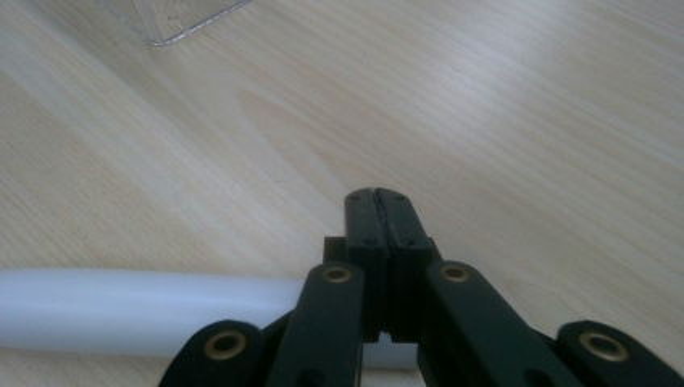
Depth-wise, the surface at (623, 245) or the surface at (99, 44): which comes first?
surface at (623, 245)

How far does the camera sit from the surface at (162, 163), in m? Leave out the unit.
0.149

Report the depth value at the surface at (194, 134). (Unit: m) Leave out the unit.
0.157

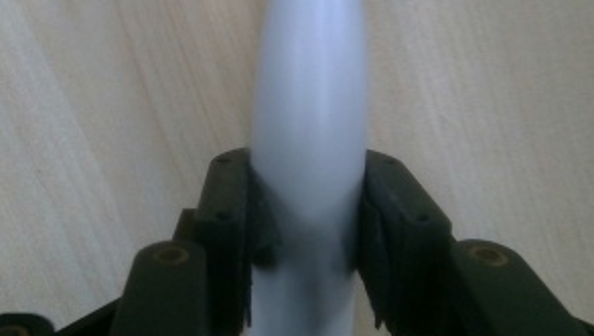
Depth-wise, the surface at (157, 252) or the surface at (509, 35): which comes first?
surface at (157, 252)

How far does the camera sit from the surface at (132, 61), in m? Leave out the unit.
0.123

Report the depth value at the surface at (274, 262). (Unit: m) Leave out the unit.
0.092

